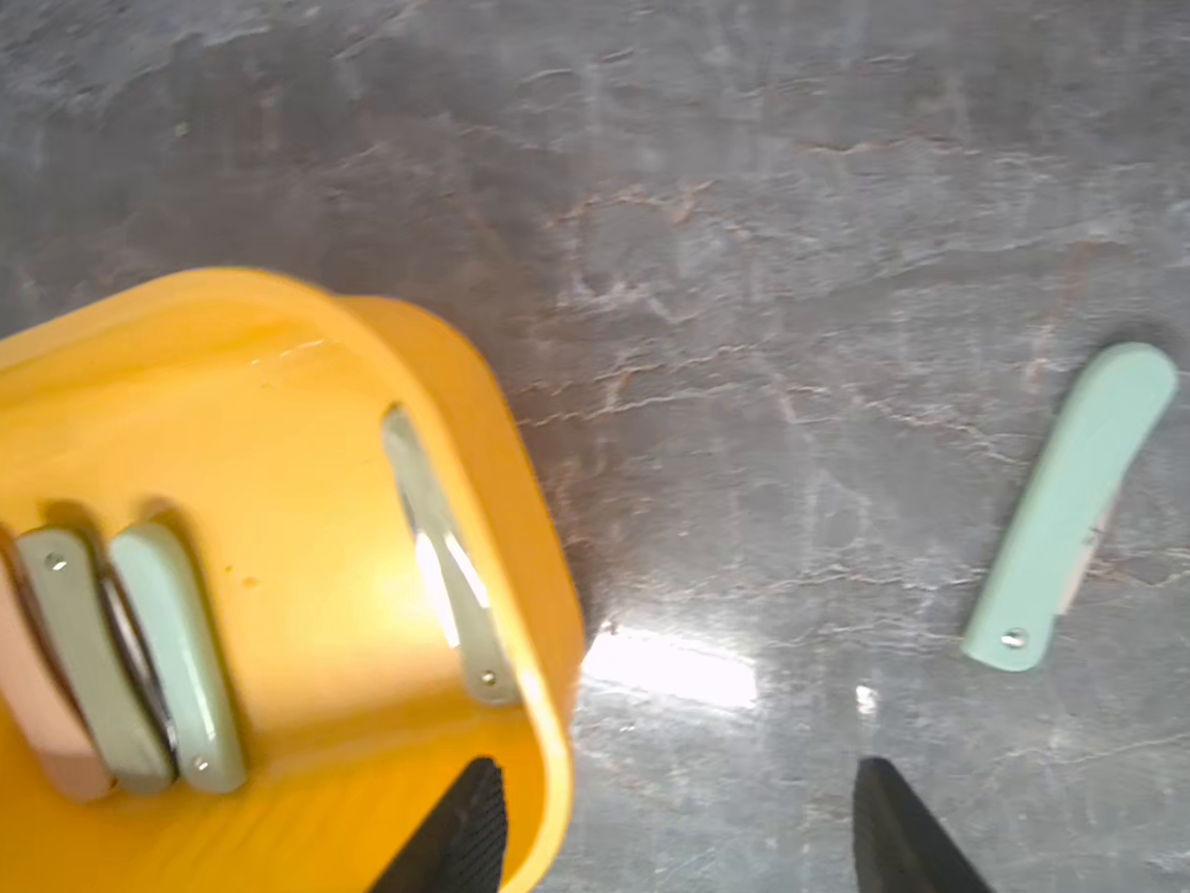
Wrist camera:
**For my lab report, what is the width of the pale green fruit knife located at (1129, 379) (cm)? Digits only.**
2.4

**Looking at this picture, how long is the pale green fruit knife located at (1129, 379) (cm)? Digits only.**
9.6

